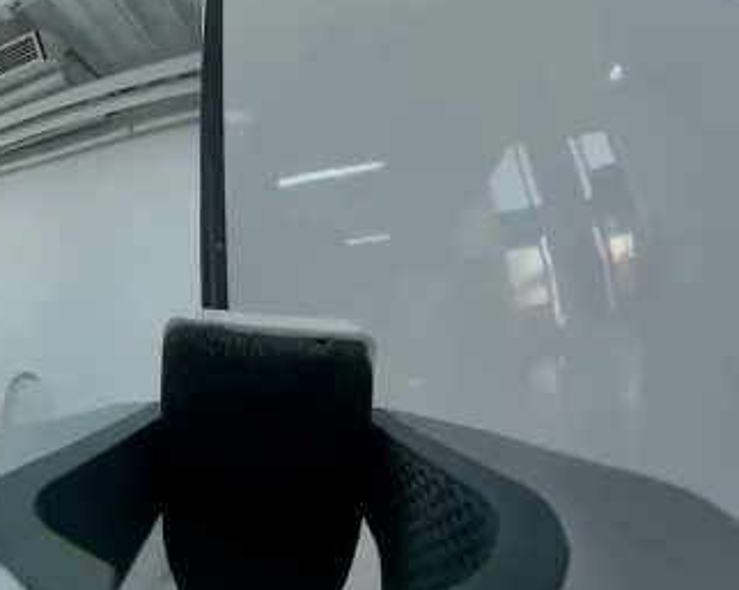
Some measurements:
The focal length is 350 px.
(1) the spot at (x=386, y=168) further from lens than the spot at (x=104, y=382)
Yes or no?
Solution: no
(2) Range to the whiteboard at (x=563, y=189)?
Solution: 23.1 centimetres
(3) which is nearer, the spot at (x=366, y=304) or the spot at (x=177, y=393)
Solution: the spot at (x=177, y=393)
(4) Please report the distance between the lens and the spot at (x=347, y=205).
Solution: 22.8 centimetres
